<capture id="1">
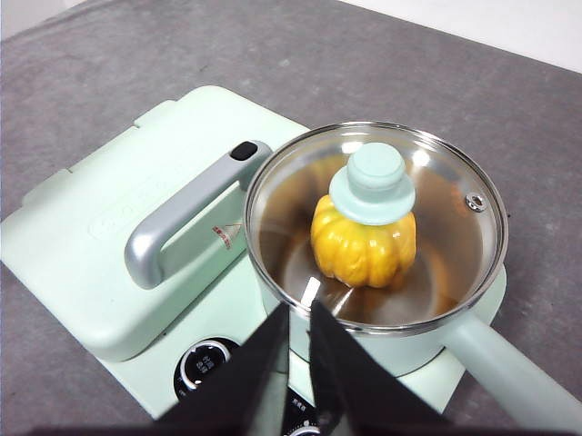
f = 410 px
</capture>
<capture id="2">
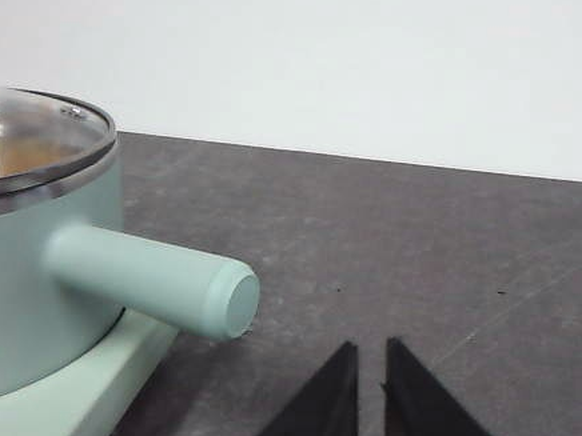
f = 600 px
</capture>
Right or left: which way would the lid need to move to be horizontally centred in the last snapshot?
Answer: right
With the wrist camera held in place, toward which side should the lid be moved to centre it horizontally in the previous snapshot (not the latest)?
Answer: left
